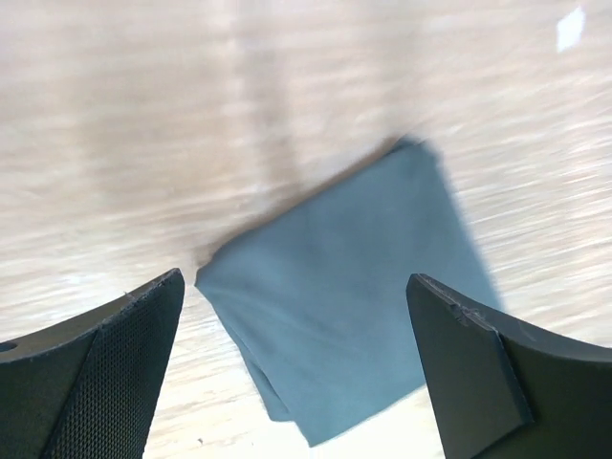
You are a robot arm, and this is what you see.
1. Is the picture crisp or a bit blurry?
A bit blurry
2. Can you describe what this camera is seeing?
A piece of folded grey-blue cloth lies on a light surface with a wood-like grain. Two dark gripper fingers reach in from the bottom corners, and the one on the right covers part of the cloth. There are soft shadows and bright reflections on the surface.
3. What's the depth of the point near <349, 296> in this frame (inches)?
That's 12.2 inches.
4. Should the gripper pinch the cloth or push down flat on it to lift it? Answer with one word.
Pinch
5. Where along the depth axis is point <198, 339>, counting from the camera (inches)?
Looks like 12.1 inches.
